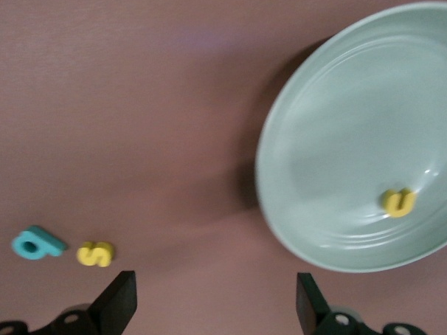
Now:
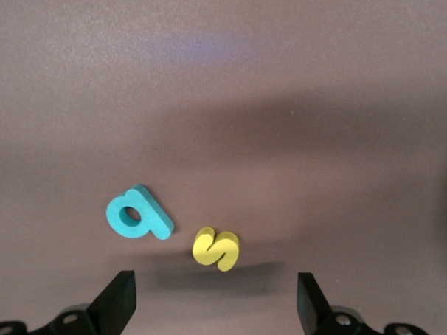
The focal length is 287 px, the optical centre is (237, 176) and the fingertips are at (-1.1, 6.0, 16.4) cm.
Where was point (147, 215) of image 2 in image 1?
[42, 244]
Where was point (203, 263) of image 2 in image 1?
[88, 265]
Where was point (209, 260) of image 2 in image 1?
[91, 263]
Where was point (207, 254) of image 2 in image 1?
[89, 259]
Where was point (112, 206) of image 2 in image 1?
[14, 243]
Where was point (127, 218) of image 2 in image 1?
[28, 248]
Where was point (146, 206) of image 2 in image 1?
[37, 239]
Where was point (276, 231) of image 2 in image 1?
[133, 235]
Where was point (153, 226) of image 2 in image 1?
[48, 250]
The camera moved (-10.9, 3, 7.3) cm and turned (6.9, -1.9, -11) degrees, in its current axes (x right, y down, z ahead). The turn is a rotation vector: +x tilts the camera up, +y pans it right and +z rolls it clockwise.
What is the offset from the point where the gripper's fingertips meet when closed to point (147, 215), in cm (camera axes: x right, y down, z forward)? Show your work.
Same point in image 1: (42, 244)
Lens distortion: small
Without the rotation = (42, 244) rotated by (-6.9, 1.9, 11) degrees = (38, 241)
Parallax in x = 38 − 147 = -109 px
Pixels from centre = 38 − 237 = -199 px
Depth = (focal length × move right − pixels from centre × move ahead) / parallax = (287 × (-10.9) − (-199) × 7.3) / (-109) = (-3128.3 − (-1452.7)) / (-109) = -1675.6 / (-109) = 15.4 cm
Right of the camera = (x − centre x) × depth / focal length = (147 − 237) × 15.4 / 287 = -4.8 cm
Down from the camera = (y − centre y) × depth / focal length = (215 − 176) × 15.4 / 287 = 2.1 cm
From the fingertips = (right, down, depth) − fingertips = (-4.8, 2.1, 15.4) − (-1.1, 6.0, 16.4) = (-3.7, -3.9, -1.0) cm
Between the fingers? no
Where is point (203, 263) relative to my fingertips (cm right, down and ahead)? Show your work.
Same point in image 1: (88, 265)
Lens distortion: small
Without the rotation = (88, 265) rotated by (-6.9, 1.9, 11) degrees = (76, 272)
Parallax in x = 76 − 203 = -127 px
Pixels from centre = 76 − 237 = -161 px
Depth = (focal length × move right − pixels from centre × move ahead) / parallax = (287 × (-10.9) − (-161) × 7.3) / (-127) = (-3128.3 − (-1175.3)) / (-127) = -1953 / (-127) = 15.4 cm
Right of the camera = (x − centre x) × depth / focal length = (203 − 237) × 15.4 / 287 = -1.8 cm
Down from the camera = (y − centre y) × depth / focal length = (263 − 176) × 15.4 / 287 = 4.7 cm
From the fingertips = (right, down, depth) − fingertips = (-1.8, 4.7, 15.4) − (-1.1, 6.0, 16.4) = (-0.7, -1.3, -1.0) cm
Between the fingers? maybe
